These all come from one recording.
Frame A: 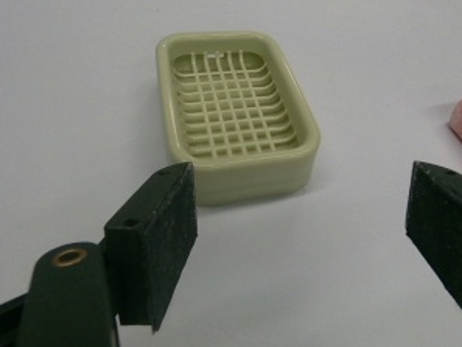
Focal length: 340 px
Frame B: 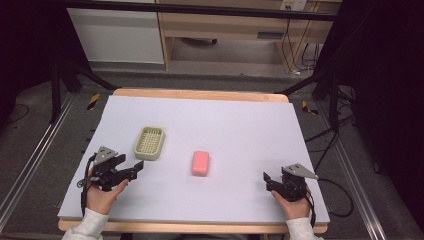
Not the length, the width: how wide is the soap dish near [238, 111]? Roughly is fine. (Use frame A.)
about 0.08 metres
